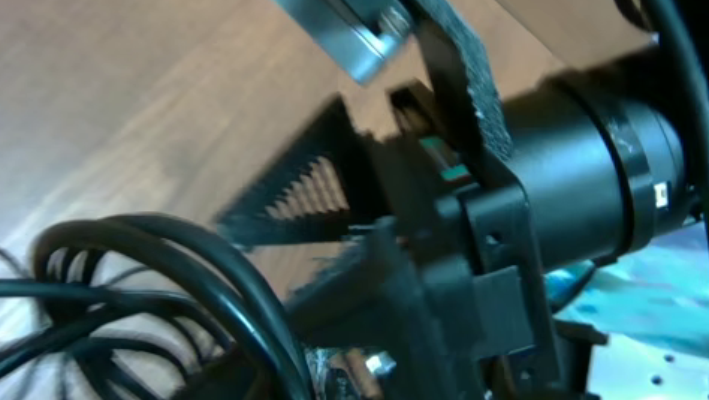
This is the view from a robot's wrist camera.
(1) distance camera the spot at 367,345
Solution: About 10.1 centimeters.
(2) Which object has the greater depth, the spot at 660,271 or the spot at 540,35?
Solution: The spot at 660,271.
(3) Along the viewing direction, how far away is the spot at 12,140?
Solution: About 37.0 centimeters.
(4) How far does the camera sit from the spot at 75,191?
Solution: About 38.0 centimeters.
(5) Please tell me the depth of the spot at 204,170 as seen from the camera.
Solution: About 44.2 centimeters.
